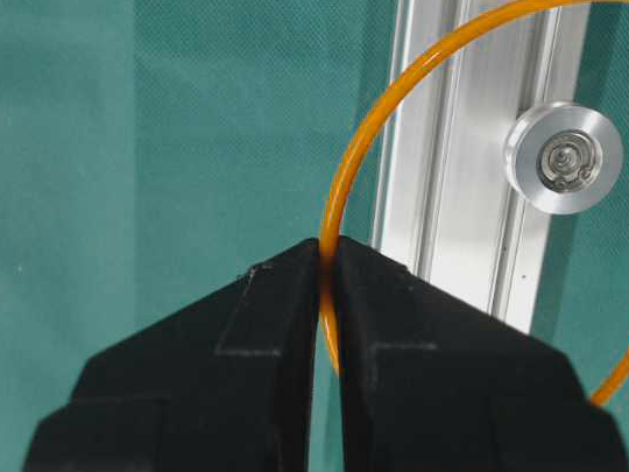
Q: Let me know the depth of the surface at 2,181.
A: Around 28.1cm.
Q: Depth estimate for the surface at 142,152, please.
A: Around 28.0cm.
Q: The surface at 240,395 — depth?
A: Around 7.7cm.
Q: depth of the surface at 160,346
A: Around 8.9cm.
